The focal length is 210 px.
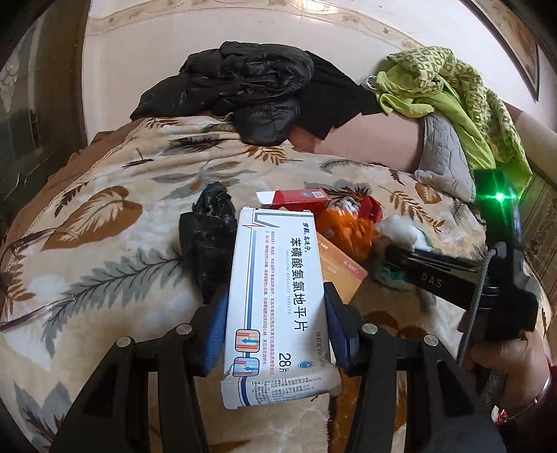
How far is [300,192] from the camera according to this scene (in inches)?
9.51

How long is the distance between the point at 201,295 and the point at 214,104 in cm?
49.6

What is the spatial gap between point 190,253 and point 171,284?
4.3 cm

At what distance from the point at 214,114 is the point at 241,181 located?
30.7cm

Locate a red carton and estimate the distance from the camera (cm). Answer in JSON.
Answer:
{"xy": [299, 198], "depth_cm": 23.1}

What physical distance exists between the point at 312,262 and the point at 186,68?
69.9cm

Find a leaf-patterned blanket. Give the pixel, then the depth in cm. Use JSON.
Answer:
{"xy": [104, 225], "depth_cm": 20.8}

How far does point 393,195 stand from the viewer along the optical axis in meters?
0.426

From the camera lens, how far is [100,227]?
0.671ft

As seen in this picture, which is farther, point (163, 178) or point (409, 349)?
point (163, 178)

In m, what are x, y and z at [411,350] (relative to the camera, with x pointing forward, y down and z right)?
(0.064, 0.047, 0.054)

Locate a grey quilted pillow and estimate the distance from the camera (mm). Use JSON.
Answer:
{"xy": [441, 153], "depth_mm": 509}

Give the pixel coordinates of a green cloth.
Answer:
[452, 91]

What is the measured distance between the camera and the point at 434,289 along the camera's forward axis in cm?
12.6

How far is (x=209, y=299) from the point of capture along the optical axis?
153mm

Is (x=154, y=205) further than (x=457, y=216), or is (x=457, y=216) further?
(x=457, y=216)

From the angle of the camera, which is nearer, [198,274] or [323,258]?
[198,274]

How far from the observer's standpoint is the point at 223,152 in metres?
0.410

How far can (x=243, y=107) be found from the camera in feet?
1.537

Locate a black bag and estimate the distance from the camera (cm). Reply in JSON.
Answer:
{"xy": [209, 239], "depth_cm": 16.3}

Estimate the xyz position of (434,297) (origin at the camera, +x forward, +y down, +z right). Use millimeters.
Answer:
(218, 86, 208)

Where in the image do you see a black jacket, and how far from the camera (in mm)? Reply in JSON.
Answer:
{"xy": [243, 86], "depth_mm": 446}

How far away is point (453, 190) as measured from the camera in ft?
1.669
